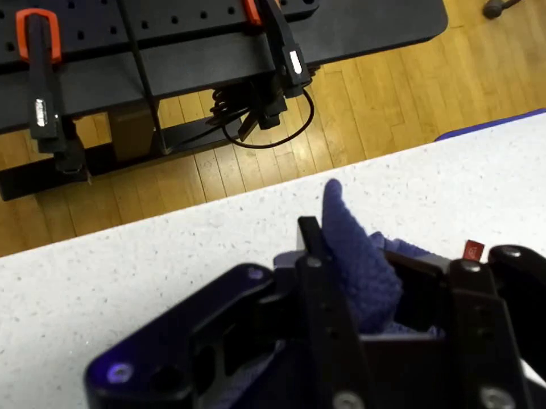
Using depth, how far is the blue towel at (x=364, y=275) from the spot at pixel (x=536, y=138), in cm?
around 34.8 centimeters

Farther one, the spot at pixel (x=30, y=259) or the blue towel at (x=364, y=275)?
the spot at pixel (x=30, y=259)

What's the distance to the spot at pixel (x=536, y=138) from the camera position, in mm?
around 391 millimeters

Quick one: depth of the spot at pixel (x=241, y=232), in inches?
around 11.4 inches

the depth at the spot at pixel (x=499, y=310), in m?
around 0.096 meters

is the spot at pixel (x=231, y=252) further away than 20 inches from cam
no

